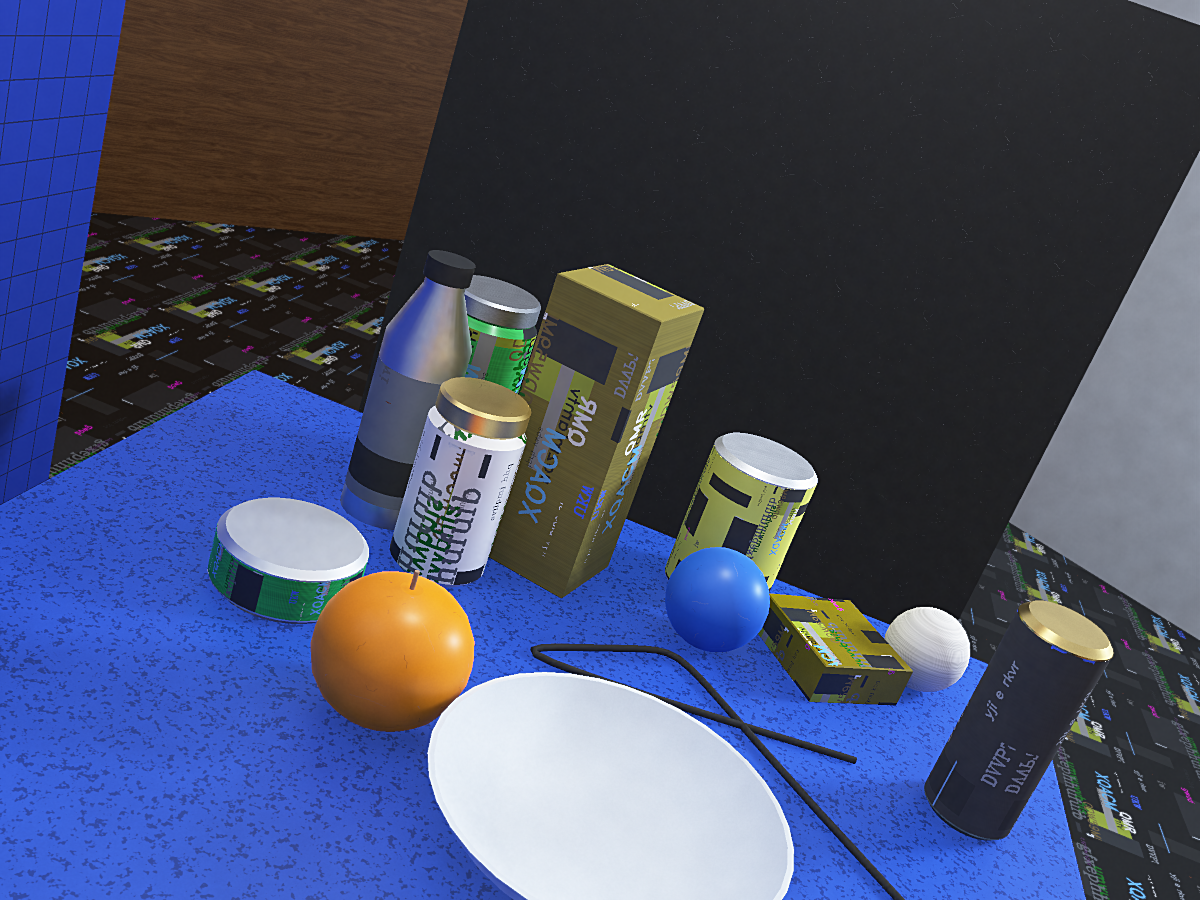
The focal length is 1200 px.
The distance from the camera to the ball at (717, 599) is 74 cm.
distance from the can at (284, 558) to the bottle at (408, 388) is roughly 15 cm
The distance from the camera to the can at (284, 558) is 65 cm.
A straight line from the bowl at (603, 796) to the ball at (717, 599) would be 17 cm long.
